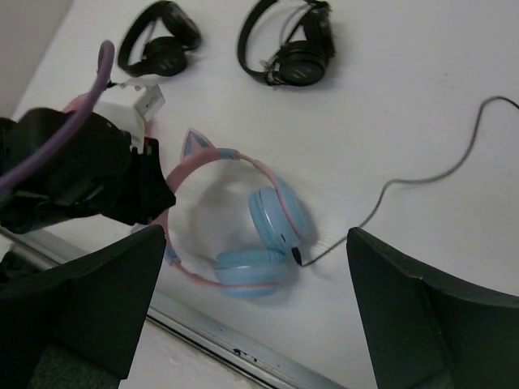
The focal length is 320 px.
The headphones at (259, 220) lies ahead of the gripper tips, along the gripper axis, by 5.2 inches.
